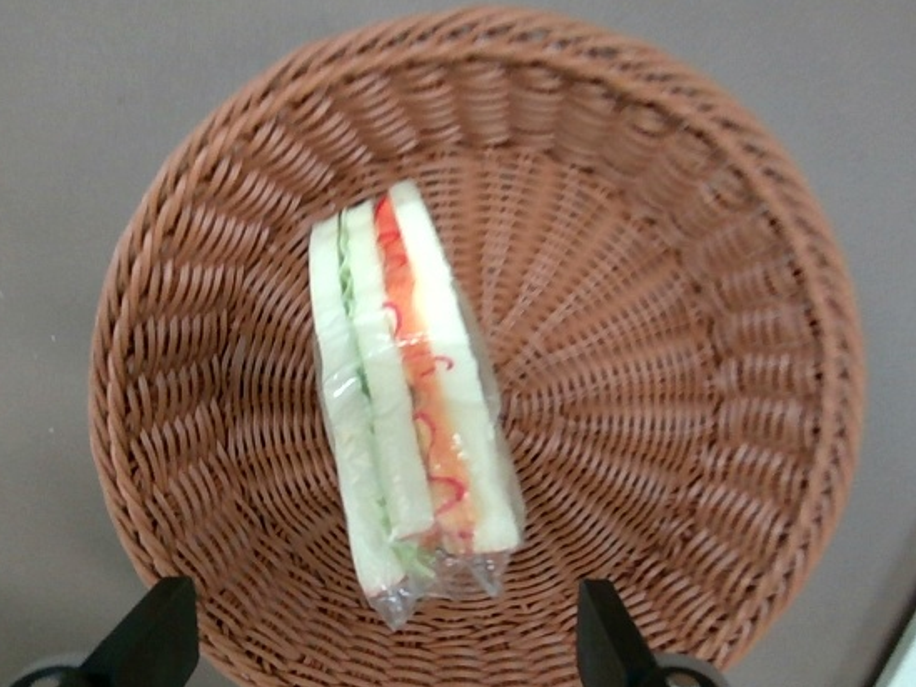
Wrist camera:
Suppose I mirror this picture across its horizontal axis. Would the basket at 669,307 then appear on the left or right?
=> right
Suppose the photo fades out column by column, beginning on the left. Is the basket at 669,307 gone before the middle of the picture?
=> no
